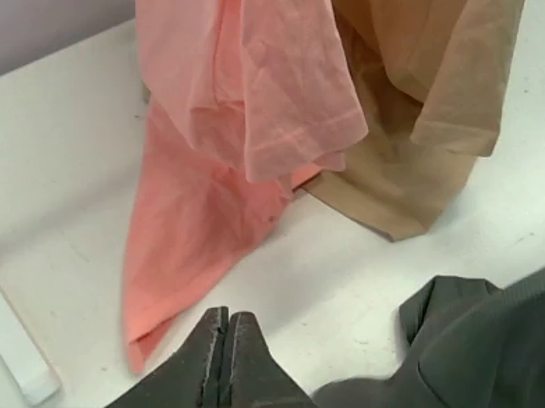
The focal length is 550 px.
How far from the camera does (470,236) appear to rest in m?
0.554

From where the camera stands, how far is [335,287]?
52.5 cm

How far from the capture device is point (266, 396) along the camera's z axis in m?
0.085

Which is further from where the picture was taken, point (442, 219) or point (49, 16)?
point (49, 16)

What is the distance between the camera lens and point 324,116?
0.363m

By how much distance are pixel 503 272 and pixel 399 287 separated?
0.103m

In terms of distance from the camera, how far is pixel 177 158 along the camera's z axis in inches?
23.36

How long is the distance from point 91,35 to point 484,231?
0.570 m

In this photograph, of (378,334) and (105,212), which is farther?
(105,212)

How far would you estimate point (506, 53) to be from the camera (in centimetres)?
40.6

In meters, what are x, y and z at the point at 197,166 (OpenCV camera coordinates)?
(-0.079, -0.038, 0.575)

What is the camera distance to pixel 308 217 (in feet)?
1.875

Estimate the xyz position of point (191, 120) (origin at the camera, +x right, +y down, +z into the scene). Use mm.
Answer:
(-63, -64, 431)

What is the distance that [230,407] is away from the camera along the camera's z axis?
79 millimetres

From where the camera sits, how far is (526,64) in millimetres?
693

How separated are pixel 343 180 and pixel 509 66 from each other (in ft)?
0.709

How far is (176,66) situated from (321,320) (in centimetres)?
25.8

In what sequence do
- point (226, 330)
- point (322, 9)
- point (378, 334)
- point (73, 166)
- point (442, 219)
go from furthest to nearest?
point (73, 166), point (442, 219), point (378, 334), point (322, 9), point (226, 330)

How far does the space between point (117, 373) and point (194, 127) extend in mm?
230

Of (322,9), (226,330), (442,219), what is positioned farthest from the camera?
(442,219)

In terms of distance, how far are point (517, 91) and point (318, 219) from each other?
0.300m

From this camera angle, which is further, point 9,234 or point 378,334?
point 9,234

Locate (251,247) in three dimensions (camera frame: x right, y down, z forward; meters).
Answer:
(-0.021, 0.044, 0.548)
